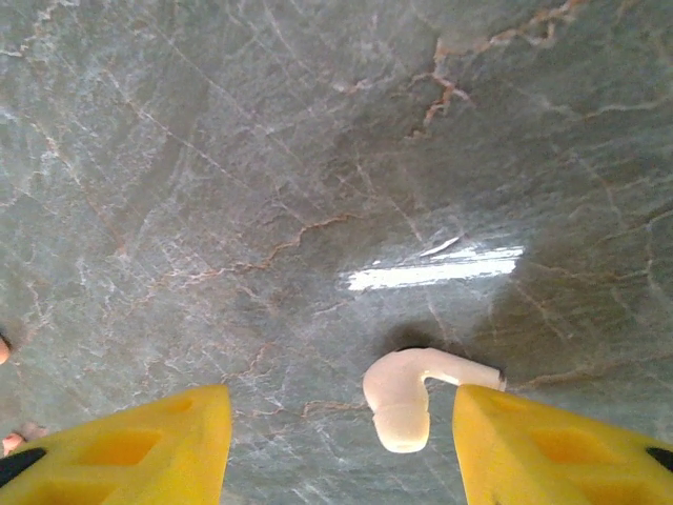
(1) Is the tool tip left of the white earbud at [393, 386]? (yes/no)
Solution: yes
